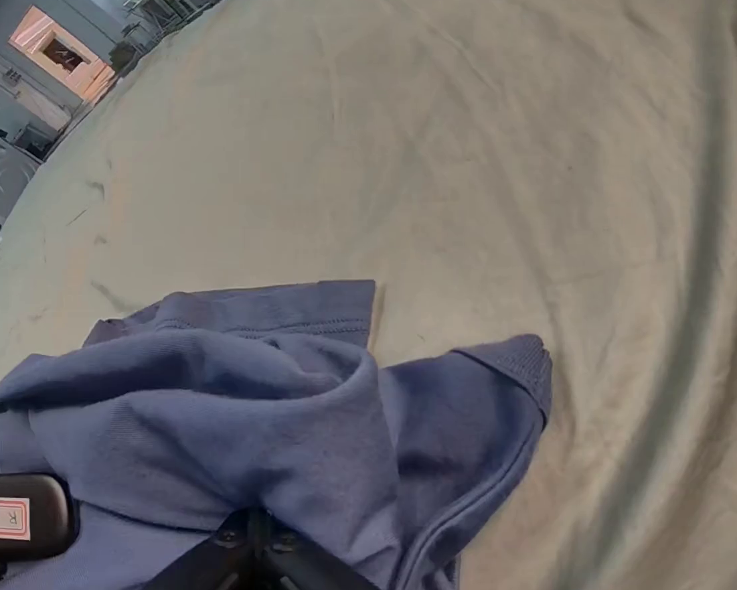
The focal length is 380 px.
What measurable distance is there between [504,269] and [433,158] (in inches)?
2.40

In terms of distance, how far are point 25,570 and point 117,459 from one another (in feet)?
0.29

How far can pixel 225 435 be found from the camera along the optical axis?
87 mm

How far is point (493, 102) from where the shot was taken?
158 mm

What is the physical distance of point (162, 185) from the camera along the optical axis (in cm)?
25.2

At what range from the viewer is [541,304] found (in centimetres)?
10.8

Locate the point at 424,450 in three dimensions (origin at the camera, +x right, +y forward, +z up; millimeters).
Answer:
(16, 94, -39)

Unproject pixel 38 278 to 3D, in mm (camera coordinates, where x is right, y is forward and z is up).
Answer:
(-358, 312, 34)

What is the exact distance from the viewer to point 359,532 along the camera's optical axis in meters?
0.08

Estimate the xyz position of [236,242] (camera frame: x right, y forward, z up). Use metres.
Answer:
(-0.063, 0.177, 0.027)

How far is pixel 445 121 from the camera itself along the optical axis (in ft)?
0.53

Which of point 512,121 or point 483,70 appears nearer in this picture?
point 512,121

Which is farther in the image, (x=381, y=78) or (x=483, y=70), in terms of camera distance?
(x=381, y=78)

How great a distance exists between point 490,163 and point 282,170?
10.5 cm

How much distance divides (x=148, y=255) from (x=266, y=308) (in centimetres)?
11.9

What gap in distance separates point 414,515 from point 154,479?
0.08 meters

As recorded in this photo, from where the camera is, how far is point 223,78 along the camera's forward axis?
0.32m

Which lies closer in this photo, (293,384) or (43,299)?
(293,384)

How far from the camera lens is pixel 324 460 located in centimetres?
8.5

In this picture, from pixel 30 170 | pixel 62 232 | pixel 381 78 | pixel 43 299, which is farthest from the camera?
pixel 30 170

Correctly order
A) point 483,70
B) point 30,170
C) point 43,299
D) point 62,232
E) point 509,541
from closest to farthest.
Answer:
point 509,541
point 483,70
point 43,299
point 62,232
point 30,170

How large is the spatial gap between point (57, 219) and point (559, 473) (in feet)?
1.86

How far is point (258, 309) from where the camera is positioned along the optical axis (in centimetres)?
14.5
